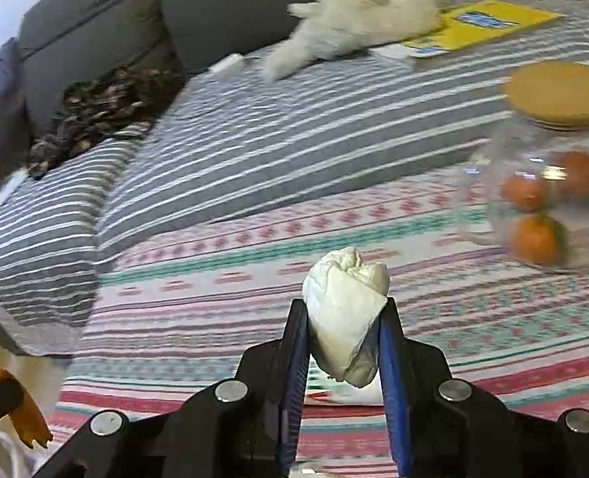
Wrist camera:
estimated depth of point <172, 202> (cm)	50.5
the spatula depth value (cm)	Not found.
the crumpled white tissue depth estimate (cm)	11.0
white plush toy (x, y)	<357, 11>
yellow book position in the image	<484, 24>
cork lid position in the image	<562, 91>
